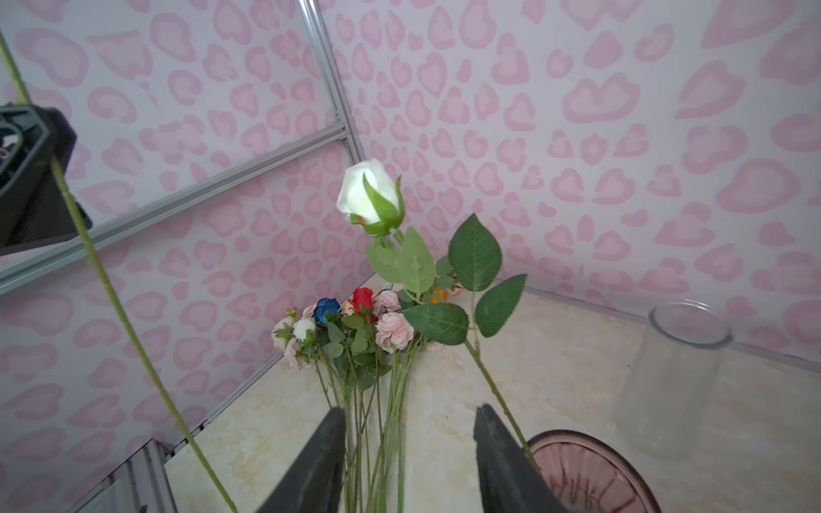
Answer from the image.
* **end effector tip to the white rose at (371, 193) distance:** 163 millimetres
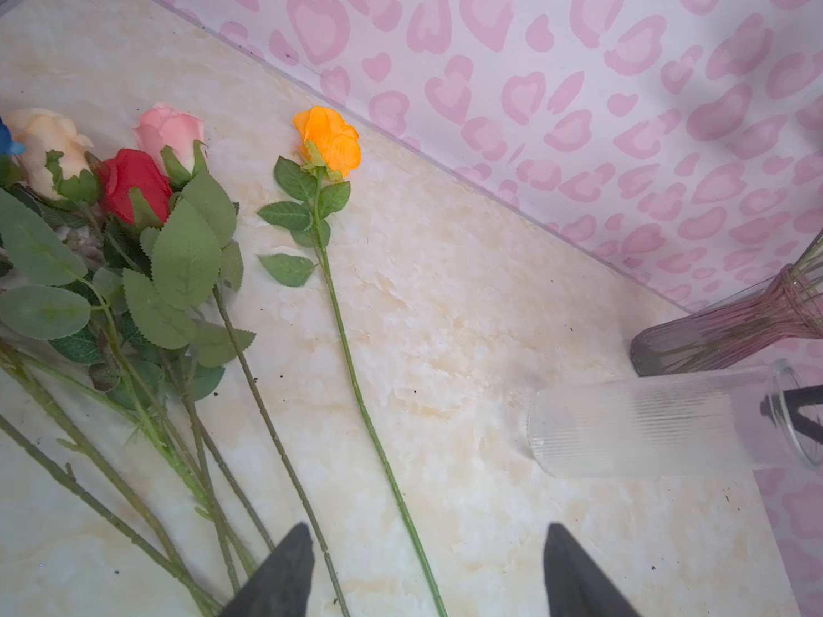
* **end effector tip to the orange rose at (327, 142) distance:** 398 millimetres
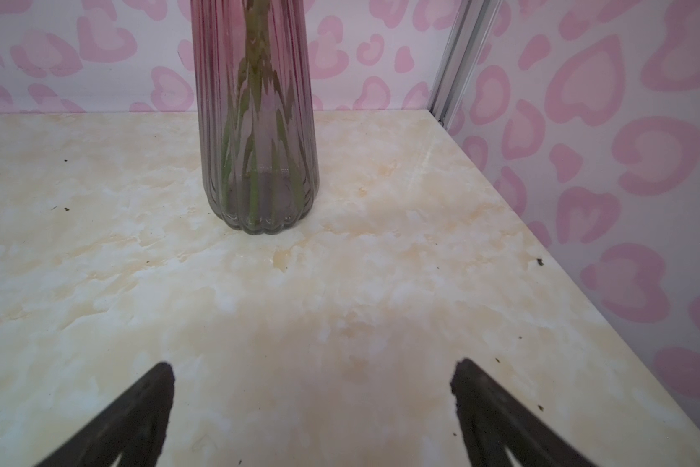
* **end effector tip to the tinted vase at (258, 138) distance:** 145 millimetres
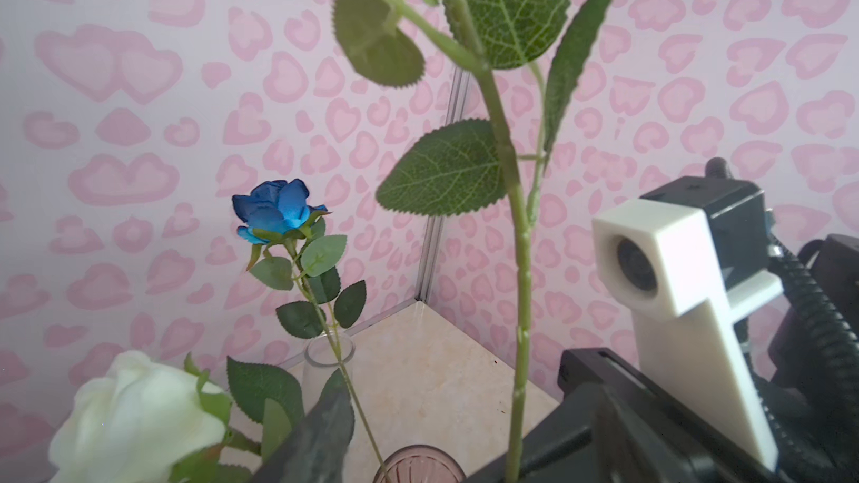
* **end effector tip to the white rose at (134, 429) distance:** 145 millimetres
